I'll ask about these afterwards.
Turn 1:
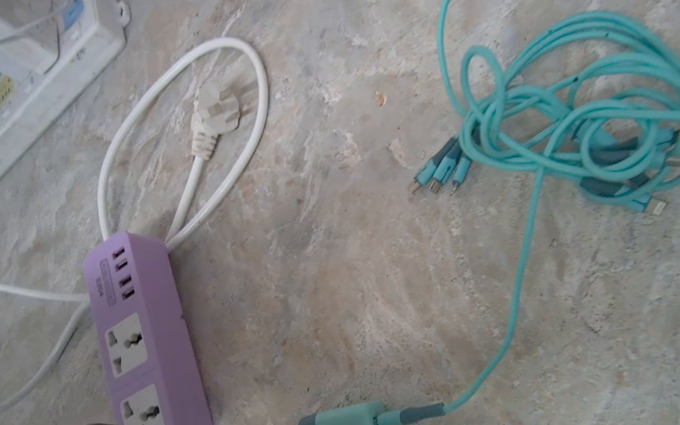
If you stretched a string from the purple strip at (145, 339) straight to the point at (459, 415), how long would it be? The distance is about 21.7 centimetres.
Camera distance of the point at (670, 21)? The point at (670, 21) sits about 19.6 centimetres away.
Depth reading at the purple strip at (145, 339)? It's 28.5 centimetres away.
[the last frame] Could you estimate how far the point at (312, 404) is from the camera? It's roughly 24.3 centimetres from the lens.
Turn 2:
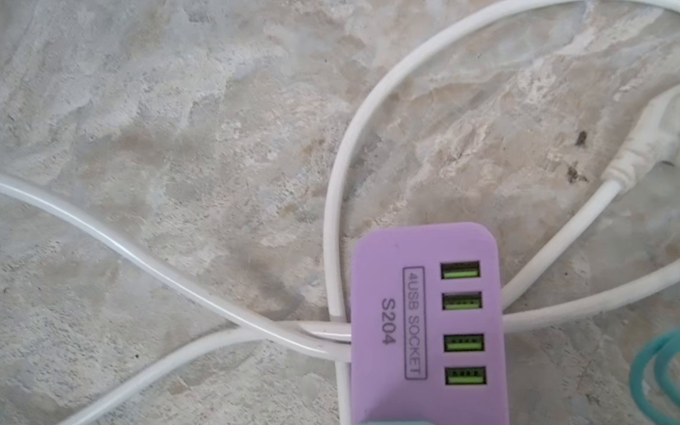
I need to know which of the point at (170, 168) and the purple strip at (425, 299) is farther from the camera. That's the point at (170, 168).
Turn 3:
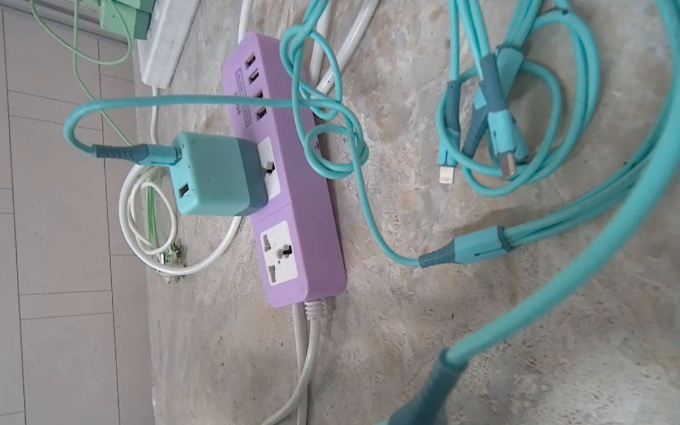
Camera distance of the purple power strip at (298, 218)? Looks like 24.7 centimetres.
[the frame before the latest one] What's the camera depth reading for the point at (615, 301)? Somewhere near 13.8 centimetres.
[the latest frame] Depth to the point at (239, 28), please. It's about 36.0 centimetres away.
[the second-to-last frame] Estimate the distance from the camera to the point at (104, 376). The point at (104, 376) sits about 19.5 centimetres away.
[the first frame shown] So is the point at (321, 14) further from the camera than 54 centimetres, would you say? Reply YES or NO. NO
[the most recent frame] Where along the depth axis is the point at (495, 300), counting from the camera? Roughly 16.4 centimetres from the viewpoint.
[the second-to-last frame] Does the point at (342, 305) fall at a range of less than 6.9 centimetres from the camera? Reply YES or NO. NO
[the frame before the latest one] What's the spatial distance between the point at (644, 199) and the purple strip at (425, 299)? I'd say 11.4 centimetres.
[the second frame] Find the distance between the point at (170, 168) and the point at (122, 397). About 11.1 centimetres apart.
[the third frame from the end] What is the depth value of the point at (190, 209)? Approximately 35.8 centimetres.
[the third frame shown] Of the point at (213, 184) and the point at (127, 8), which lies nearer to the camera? The point at (213, 184) is nearer.
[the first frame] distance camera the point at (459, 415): Approximately 19.3 centimetres.
